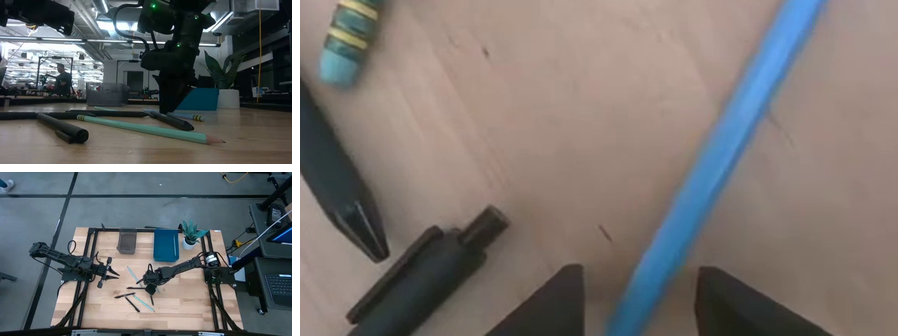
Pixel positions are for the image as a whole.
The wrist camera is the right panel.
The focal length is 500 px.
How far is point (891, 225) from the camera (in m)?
0.095
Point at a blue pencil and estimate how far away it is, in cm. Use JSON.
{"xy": [727, 156], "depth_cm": 9.4}
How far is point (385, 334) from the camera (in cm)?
9.8
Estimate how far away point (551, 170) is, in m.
0.098
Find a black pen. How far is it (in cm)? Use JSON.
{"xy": [412, 291], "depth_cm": 9.5}
